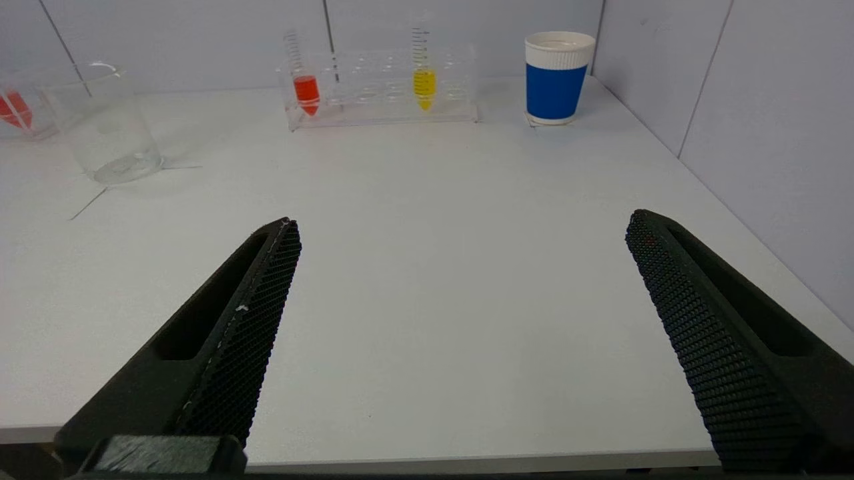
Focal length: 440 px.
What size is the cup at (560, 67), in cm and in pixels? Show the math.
Physical span ≈ 10.9 cm
Endpoints: (560, 31), (560, 124)
Apparent span = 124 - 31 = 93 px
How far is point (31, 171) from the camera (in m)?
0.48
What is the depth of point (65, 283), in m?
0.33
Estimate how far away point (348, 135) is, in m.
0.52
